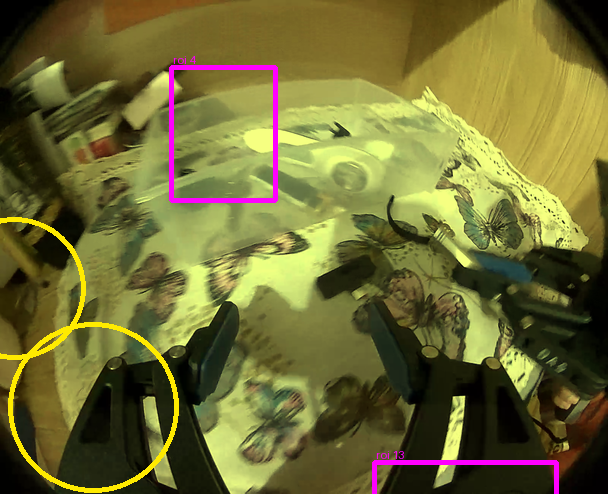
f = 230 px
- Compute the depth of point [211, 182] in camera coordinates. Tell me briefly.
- It's about 111mm away.
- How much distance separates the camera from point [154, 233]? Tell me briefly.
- Point [154, 233] sits about 167mm away.
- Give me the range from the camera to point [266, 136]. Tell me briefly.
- 216mm from the camera.
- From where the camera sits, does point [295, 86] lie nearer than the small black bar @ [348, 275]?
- nope
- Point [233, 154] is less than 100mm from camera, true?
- nope
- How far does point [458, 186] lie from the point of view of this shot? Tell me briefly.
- 230mm.
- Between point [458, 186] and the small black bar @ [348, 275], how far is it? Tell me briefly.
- Just about 195mm.
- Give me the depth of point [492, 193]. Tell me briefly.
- It's about 211mm away.
